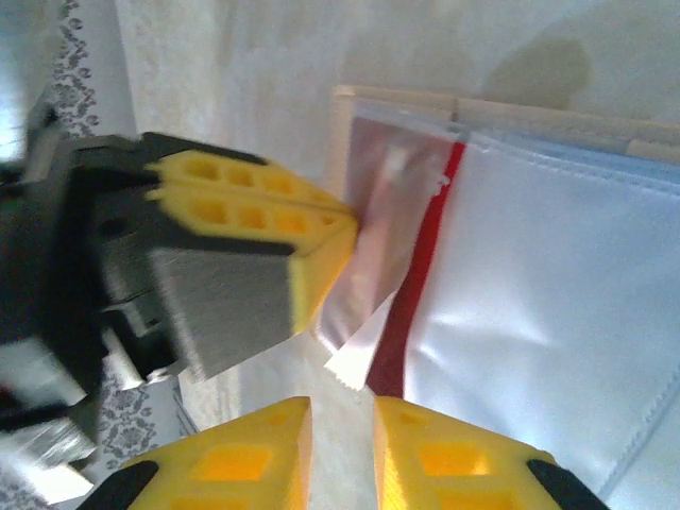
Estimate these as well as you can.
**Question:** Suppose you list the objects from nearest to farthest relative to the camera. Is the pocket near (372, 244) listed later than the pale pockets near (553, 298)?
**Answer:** yes

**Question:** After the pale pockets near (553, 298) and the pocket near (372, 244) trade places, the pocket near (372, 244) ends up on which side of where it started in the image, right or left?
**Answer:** right

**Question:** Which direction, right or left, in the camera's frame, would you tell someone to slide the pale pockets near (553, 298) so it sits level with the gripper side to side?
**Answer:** left

